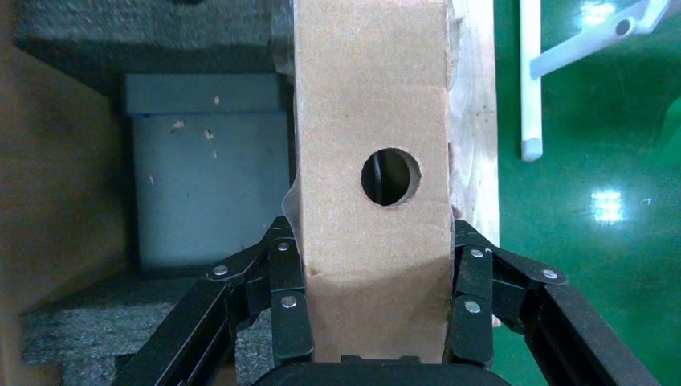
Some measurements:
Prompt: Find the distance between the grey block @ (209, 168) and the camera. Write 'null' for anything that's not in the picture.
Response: about 0.392 metres

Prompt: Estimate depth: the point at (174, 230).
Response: about 0.388 metres

